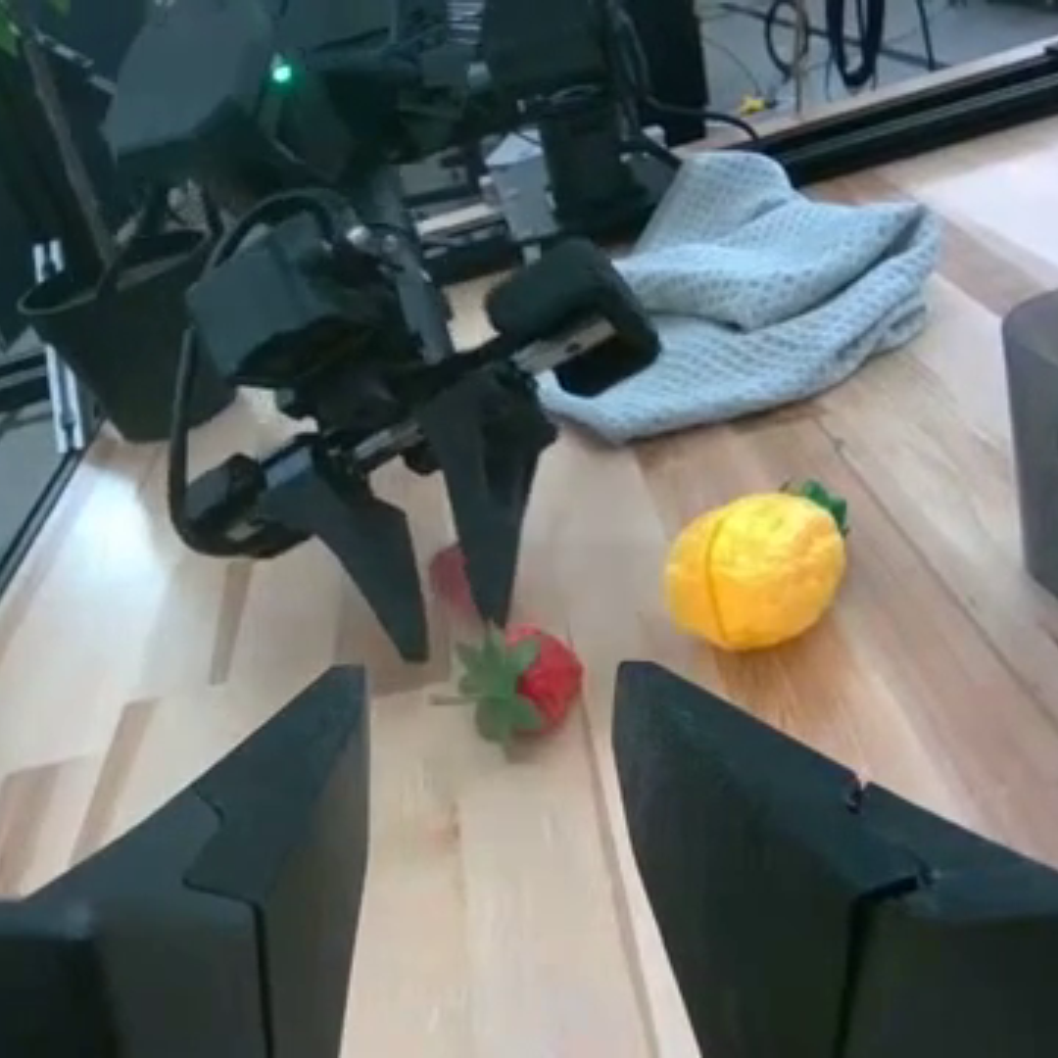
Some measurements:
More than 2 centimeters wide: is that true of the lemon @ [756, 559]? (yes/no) Yes.
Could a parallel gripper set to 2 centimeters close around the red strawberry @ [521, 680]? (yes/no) No.
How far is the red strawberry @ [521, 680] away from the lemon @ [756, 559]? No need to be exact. They're about 8 centimeters apart.
